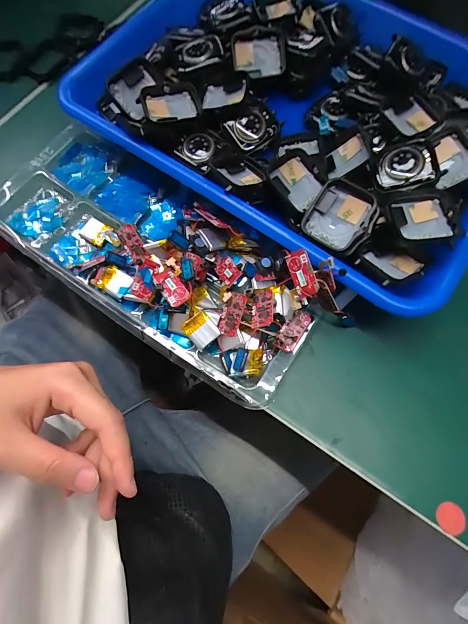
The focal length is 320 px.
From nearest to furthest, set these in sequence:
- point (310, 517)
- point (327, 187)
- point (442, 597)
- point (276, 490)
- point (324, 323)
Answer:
point (327, 187) → point (324, 323) → point (276, 490) → point (442, 597) → point (310, 517)

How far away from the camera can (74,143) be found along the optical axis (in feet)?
0.89

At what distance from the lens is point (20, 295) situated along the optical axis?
2.605 feet

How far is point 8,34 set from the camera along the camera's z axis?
1.085 ft

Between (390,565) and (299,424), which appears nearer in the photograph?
(299,424)

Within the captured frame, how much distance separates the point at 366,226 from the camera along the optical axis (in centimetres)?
19.5

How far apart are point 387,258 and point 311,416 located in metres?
0.12

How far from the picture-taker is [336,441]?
0.655ft

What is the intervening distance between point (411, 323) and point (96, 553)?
272 mm

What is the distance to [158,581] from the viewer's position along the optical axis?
0.774ft

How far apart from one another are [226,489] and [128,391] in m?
0.17

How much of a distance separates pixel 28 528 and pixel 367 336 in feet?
0.81

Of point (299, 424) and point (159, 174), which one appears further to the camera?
point (159, 174)

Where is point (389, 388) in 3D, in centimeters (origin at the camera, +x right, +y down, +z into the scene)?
(10.2, 5.1, 20.8)

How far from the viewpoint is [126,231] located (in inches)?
8.76

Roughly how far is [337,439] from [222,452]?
0.21 meters

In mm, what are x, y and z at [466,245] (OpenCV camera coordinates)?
(147, -42, 200)

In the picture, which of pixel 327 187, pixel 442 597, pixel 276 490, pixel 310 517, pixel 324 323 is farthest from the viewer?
pixel 310 517

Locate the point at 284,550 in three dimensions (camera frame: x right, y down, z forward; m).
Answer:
(0.091, 0.426, 0.564)

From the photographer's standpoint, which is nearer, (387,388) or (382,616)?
(387,388)

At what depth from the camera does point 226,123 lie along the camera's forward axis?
0.739 ft

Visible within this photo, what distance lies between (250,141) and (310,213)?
74 millimetres

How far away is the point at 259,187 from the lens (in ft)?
0.68
